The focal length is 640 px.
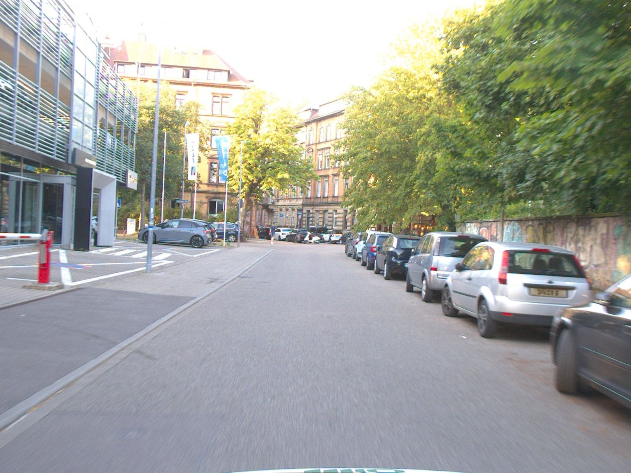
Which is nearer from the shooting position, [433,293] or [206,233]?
[433,293]

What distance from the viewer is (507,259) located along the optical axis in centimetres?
973

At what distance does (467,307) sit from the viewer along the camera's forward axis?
11140 millimetres

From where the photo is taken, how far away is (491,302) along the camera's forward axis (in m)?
9.57

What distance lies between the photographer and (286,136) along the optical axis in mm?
56328

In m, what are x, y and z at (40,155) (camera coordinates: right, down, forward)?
(-10.51, -2.97, 24.45)

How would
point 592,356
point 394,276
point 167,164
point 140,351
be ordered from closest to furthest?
point 592,356, point 140,351, point 394,276, point 167,164

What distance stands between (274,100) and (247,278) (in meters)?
40.3

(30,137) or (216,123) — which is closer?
(30,137)

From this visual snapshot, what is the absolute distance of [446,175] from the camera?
2092 centimetres

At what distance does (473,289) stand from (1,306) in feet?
25.7

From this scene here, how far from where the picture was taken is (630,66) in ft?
24.4

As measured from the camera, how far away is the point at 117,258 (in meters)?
23.3

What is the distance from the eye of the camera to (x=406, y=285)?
1949 cm

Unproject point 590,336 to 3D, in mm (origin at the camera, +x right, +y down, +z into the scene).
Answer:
(2566, 884, 5917)

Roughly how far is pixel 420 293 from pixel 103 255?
1247 centimetres

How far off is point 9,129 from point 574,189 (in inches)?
693

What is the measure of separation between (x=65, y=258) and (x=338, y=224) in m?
59.1

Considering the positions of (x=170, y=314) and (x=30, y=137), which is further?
(x=30, y=137)

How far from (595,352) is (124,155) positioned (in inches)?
1486

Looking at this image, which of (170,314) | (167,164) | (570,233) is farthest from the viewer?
(167,164)

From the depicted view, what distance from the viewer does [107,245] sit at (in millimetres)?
28759

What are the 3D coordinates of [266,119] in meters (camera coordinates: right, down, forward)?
(-4.22, -9.70, 55.14)
